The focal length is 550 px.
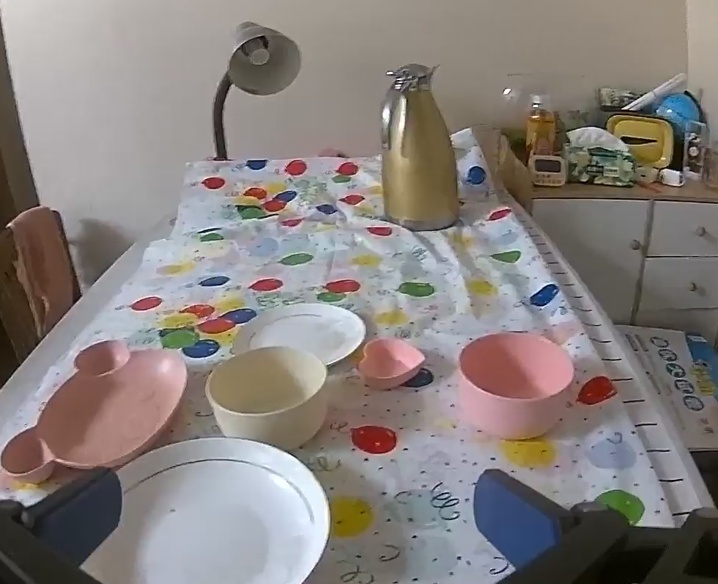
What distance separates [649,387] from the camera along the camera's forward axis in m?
0.530

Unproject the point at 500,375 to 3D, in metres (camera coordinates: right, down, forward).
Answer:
(0.143, 0.081, 0.535)

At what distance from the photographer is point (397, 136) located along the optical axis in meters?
0.915

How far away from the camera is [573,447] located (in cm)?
45.9

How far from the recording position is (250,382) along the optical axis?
0.535 meters

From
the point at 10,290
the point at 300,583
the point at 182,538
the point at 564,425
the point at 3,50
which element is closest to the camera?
the point at 300,583

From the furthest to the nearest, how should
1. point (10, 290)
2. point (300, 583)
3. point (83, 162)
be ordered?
point (83, 162) > point (10, 290) > point (300, 583)

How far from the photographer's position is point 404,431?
19.73 inches

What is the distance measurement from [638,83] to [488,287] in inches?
37.62

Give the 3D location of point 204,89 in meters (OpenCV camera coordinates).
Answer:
(-0.378, -0.522, 1.283)

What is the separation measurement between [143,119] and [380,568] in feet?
4.241

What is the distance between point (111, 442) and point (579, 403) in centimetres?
47.7

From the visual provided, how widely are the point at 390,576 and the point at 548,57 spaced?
1.290m

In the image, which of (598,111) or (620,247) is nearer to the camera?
(620,247)

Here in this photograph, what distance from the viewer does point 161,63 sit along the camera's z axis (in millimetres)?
1247

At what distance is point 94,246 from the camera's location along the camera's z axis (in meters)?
1.466

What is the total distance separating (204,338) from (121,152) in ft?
3.006

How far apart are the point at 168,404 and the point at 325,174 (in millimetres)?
759

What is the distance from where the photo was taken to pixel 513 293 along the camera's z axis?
0.728m

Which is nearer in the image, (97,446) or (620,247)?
(97,446)

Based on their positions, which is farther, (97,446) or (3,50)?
(3,50)

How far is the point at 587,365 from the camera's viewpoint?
560 mm

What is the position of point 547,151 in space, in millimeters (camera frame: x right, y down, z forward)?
(414, -310, 1119)
